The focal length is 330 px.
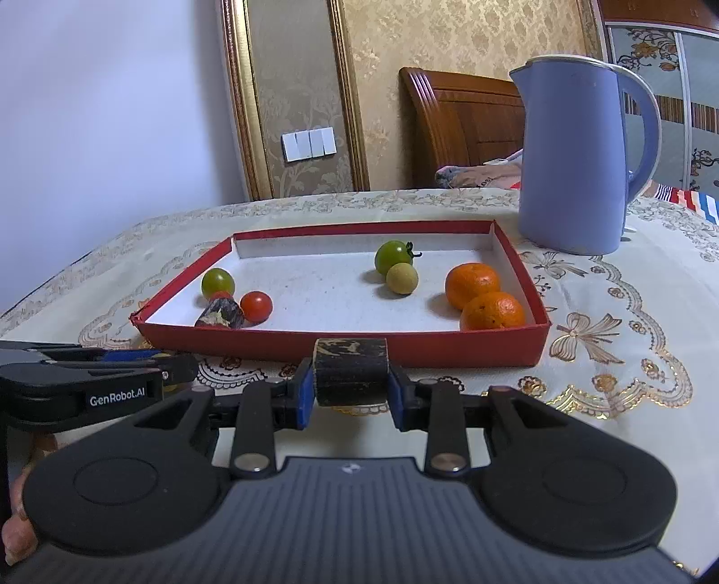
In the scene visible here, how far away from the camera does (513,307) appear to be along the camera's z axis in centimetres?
19.3

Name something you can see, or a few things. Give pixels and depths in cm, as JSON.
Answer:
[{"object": "dark cylindrical chunk", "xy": [351, 371], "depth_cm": 13.3}]

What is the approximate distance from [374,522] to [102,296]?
50.0cm

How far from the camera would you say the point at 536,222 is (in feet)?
1.179

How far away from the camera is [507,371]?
0.195 meters

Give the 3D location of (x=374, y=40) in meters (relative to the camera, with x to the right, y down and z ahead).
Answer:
(0.087, -0.919, 1.010)

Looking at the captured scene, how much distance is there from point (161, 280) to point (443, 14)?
1.531m

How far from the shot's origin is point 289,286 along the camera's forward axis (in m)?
0.337

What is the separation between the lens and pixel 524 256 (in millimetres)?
334

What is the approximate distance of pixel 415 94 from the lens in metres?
1.088

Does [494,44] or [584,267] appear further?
[494,44]

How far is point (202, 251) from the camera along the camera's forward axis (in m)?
0.491

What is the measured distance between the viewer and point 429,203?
54.6 cm

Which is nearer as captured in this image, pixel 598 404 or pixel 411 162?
pixel 598 404

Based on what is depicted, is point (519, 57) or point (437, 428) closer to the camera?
point (437, 428)

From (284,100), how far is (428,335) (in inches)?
38.56

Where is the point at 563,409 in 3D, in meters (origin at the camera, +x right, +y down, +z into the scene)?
(0.125, 0.073, 0.158)

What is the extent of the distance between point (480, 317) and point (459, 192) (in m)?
0.457
